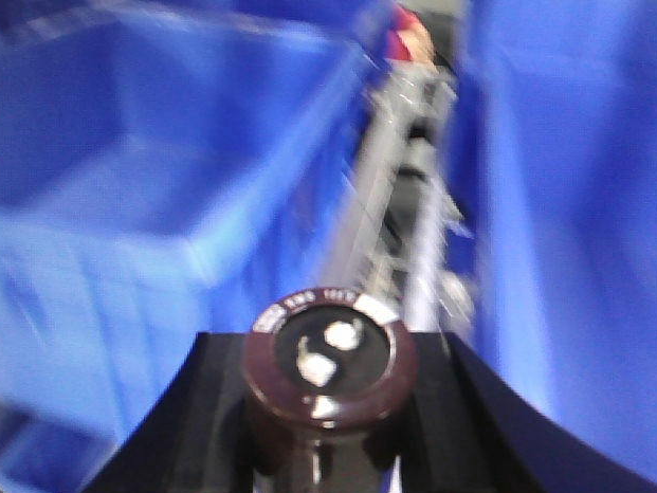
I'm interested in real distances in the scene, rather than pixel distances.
- Please compute the straight-line distance between the spot at <588, 404> and the spot at <604, 298>.
- Roughly 12.9 cm in a straight line.
- Camera distance of the spot at <140, 216>?
- Looks like 54.8 cm.
- Camera distance of the spot at <604, 298>?
- It's roughly 49.9 cm from the lens.
- what is distance of the spot at <286, 371> to the camera
- I'd estimate 8.7 cm.
- depth from camera for the spot at <470, 477>
- It's roughly 7.8 cm from the lens.
- how far away is the spot at <486, 482> from the camera in this shot
- About 7.8 cm.
- the spot at <588, 404> vs the spot at <271, 229>, which is further away
- My answer is the spot at <588, 404>.
